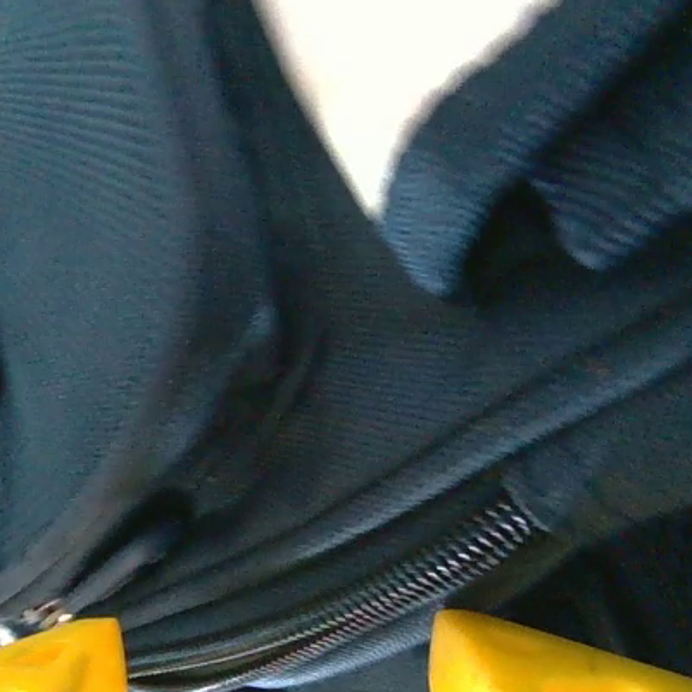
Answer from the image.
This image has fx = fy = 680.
* **lateral move to align with the zipper near <228, 661> (mm; use signs: + is right):** -8
* **fingers-to-zipper near <228, 661> vertical offset, gripper frame (mm; positive means up):** -14
* **fingertips to the zipper near <228, 661> along approach axis (mm):** 10
